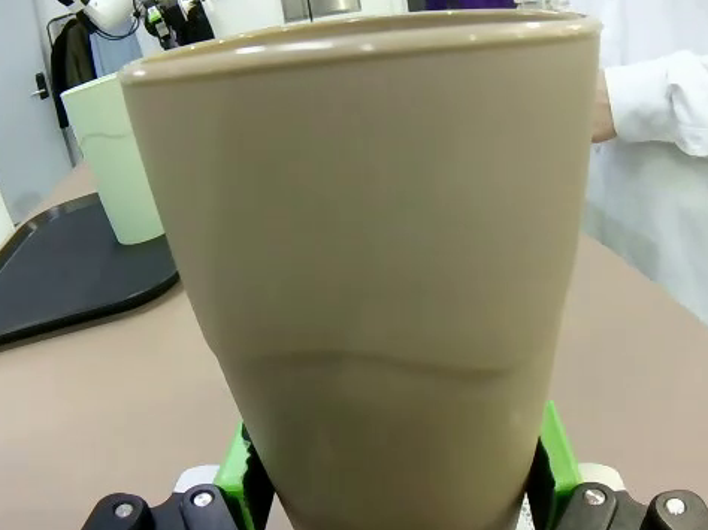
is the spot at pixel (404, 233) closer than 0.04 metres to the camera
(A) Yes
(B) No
(B)
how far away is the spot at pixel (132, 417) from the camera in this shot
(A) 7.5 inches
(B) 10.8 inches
(B)
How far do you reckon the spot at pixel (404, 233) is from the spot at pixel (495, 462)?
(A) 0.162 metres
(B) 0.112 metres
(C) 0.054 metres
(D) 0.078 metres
(C)
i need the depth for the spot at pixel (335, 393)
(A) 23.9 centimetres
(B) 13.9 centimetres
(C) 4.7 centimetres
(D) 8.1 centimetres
(D)
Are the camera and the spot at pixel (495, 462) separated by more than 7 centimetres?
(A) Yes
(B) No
(A)
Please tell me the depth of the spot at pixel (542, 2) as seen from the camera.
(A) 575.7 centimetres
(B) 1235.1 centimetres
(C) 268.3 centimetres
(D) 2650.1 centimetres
(C)
